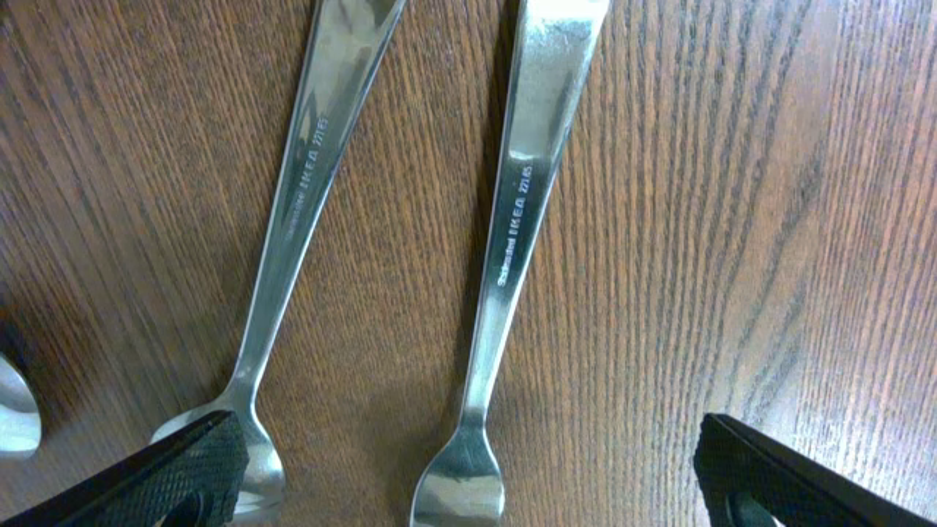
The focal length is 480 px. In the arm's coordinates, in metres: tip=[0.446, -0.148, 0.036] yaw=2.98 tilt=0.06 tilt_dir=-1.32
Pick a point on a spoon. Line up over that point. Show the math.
Spoon: pixel (460, 488)
Spot straight below the gripper: (467, 339)
Offset right in the image ~ -0.002 m
Offset up in the image ~ -0.055 m
Image right, in the arm's axes = (cos(yaw), sin(yaw)) = (cos(2.98), sin(2.98)) = (-0.987, 0.161)
Image up, in the arm's axes = (-sin(yaw), cos(yaw)) = (-0.161, -0.987)
Move = offset right * image right + offset up * image up = -0.002 * (-0.987, 0.161) + (-0.055) * (-0.161, -0.987) = (0.011, 0.054) m
Target = tip + move = (0.446, -0.148) + (0.011, 0.054) = (0.457, -0.094) m
Distance to move = sqrt(0.011**2 + 0.054**2) = 0.055 m
Lined up already (within 0.02 m)? 0.055 >= 0.02, so no
